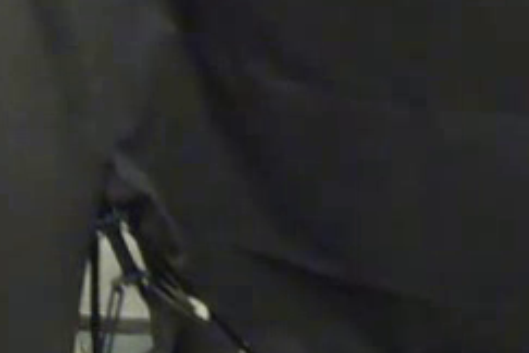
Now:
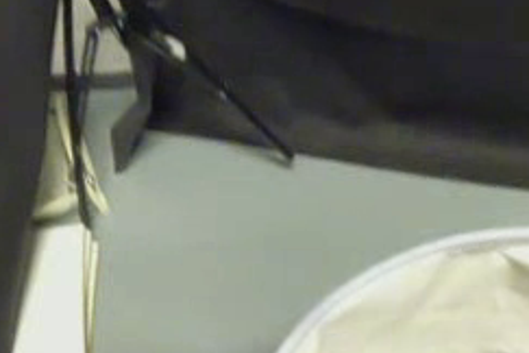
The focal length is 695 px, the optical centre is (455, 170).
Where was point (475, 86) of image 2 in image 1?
[485, 338]
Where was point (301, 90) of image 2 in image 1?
[316, 347]
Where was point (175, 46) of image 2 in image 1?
[196, 306]
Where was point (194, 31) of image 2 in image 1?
[214, 291]
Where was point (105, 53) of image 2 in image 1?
[128, 303]
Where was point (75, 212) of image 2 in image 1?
out of view
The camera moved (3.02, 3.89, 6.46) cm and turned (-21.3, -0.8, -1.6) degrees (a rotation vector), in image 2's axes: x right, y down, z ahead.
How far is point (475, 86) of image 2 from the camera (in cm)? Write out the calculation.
Same point in image 1: (485, 338)
Lens distortion: too large to triangulate
Estimated depth ≈ 106.2 cm
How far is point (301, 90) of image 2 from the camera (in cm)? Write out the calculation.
Same point in image 1: (316, 347)
Lens distortion: too large to triangulate
Estimated depth ≈ 109.8 cm
